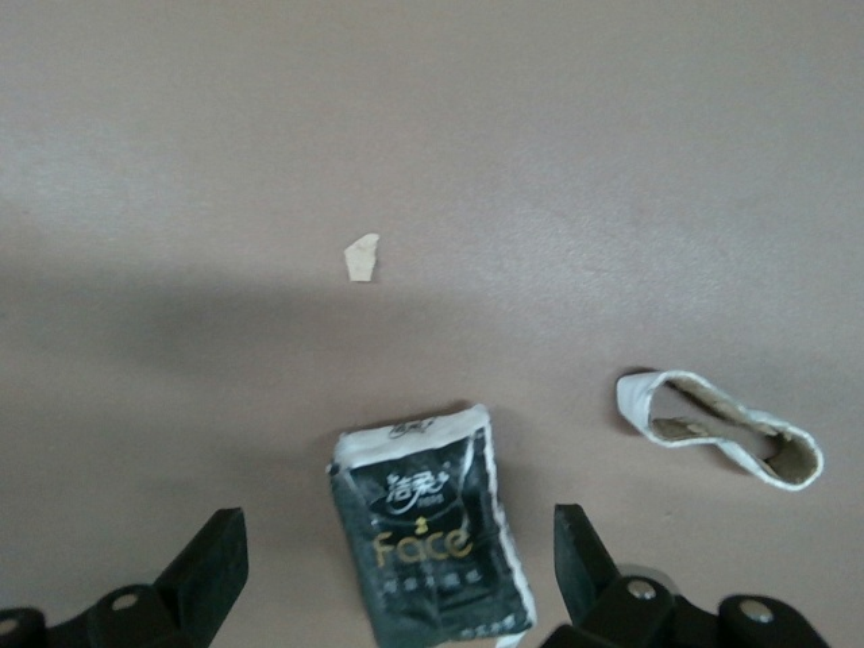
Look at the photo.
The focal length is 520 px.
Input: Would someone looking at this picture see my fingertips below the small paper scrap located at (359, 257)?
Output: Yes.
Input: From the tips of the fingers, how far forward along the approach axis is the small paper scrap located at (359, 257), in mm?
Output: 34 millimeters.
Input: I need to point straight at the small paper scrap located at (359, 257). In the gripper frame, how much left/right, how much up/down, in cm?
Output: Left by 1.6 centimeters, then up by 8.1 centimeters.
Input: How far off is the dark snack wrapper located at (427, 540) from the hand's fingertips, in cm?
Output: 1.1 centimeters.
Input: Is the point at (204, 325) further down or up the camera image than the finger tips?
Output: Up.
